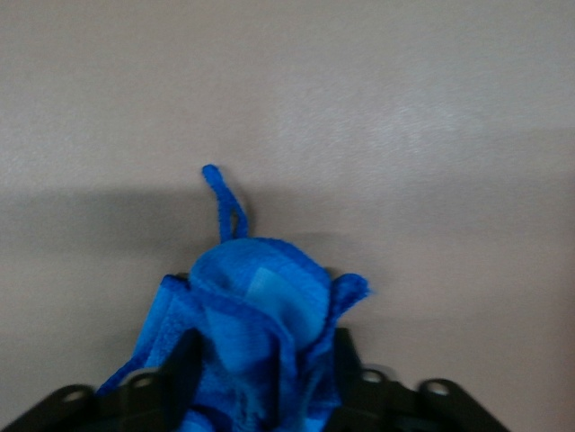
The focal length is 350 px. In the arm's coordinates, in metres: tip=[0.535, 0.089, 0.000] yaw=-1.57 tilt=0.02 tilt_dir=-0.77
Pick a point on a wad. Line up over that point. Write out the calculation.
Wad: pixel (256, 301)
Going straight down, the gripper lands at: (266, 344)
Error right in the image ≈ -0.002 m
Error up in the image ≈ 0.032 m
Image right, in the arm's axes = (cos(yaw), sin(yaw)) = (cos(-1.57), sin(-1.57)) = (0.001, -1.000)
Image up, in the arm's axes = (-sin(yaw), cos(yaw)) = (1.000, 0.001)
Move = error right * image right + error up * image up = -0.002 * (0.001, -1.000) + 0.032 * (1.000, 0.001) = (0.032, 0.002) m
Goal = tip + move = (0.535, 0.089) + (0.032, 0.002) = (0.567, 0.091) m
Distance to move = sqrt(0.032^2 + 0.002^2) = 0.032 m
Already lined up (within 0.02 m)? 0.032 >= 0.02, so no
